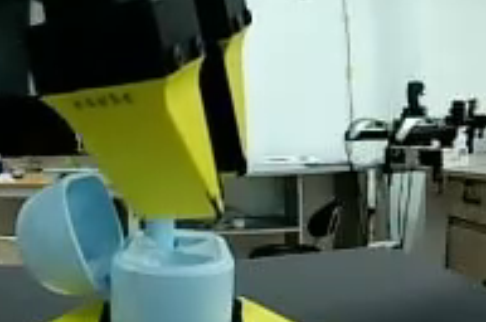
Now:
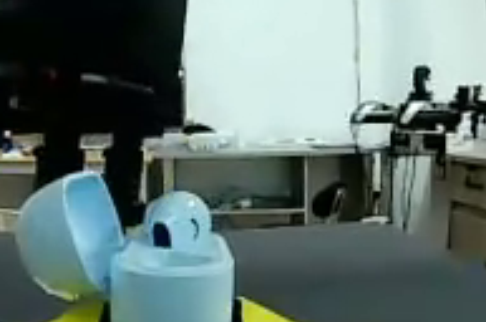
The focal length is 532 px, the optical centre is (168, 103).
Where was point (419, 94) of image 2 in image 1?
[413, 109]
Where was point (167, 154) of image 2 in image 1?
hidden
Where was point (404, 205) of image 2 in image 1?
[400, 222]
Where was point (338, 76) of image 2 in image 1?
[331, 93]
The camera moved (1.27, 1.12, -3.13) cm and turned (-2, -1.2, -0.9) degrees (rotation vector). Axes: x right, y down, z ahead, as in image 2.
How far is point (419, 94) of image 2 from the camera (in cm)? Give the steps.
Same point in image 1: (413, 109)
Lens distortion: too large to triangulate
Depth ~ 211.9 cm
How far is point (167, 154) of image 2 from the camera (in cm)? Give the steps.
Same point in image 1: hidden, so can't triangulate
Depth ~ 260.1 cm
